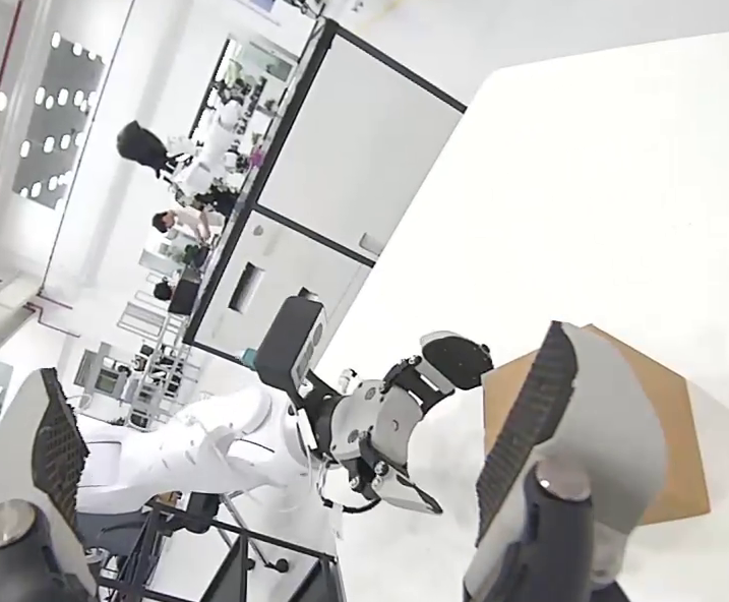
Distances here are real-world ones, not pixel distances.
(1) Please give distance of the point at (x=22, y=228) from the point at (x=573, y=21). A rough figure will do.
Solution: Just about 608 centimetres.
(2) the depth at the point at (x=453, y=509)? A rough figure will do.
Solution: Roughly 41 centimetres from the viewpoint.
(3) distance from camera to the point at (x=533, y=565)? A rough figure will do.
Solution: Its depth is about 7 centimetres.
